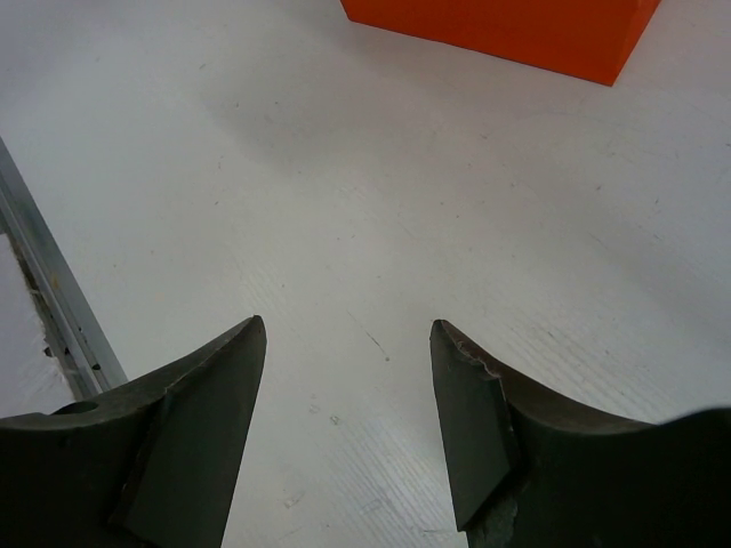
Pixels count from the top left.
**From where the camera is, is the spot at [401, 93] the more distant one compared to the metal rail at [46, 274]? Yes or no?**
No.

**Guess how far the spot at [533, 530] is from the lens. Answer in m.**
The spot at [533, 530] lies at roughly 0.068m from the camera.

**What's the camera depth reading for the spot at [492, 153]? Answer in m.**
The photo places the spot at [492, 153] at a depth of 0.285m.

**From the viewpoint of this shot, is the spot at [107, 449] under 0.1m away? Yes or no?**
Yes.

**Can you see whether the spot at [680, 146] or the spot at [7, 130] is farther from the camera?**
Of the spot at [680, 146] and the spot at [7, 130], the one with the larger depth is the spot at [7, 130].

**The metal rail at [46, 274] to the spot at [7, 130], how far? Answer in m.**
The segment joining the metal rail at [46, 274] and the spot at [7, 130] has a length of 0.201m.

